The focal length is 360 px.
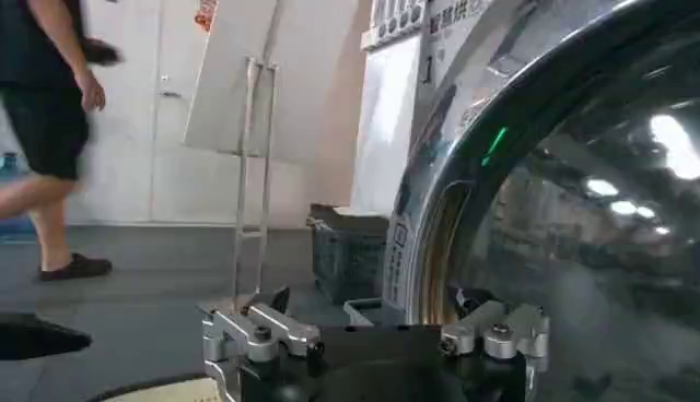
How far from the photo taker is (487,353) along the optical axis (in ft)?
0.449

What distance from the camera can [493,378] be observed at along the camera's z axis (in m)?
0.126

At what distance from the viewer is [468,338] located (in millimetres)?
133

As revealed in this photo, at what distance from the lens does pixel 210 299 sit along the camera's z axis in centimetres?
144.6

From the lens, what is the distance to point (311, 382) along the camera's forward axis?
0.121 meters

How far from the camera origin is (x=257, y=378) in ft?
0.406

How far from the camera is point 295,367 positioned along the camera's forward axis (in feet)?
0.419

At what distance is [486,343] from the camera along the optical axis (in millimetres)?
133
